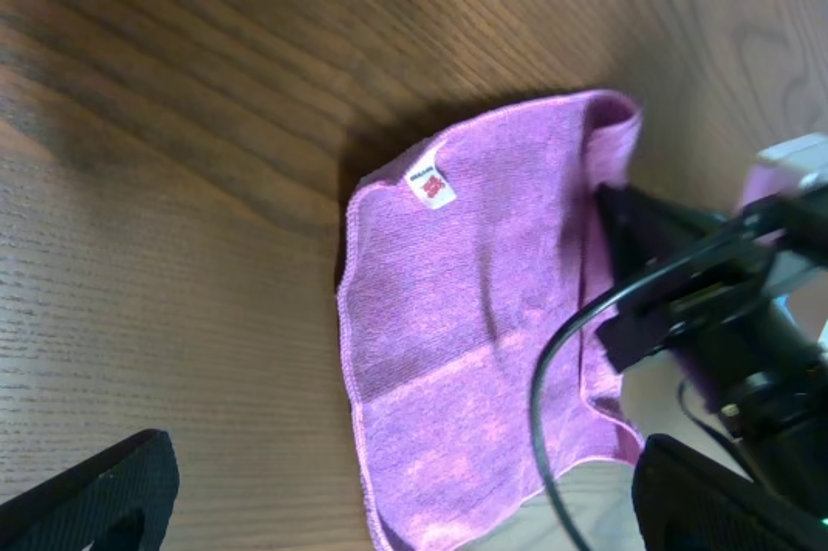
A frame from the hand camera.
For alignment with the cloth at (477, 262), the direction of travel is right.
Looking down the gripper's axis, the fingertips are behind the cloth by 19cm.
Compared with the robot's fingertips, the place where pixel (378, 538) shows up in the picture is lower.
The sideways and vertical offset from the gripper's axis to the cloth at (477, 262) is 4cm right and 4cm down.
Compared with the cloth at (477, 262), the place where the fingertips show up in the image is lower.
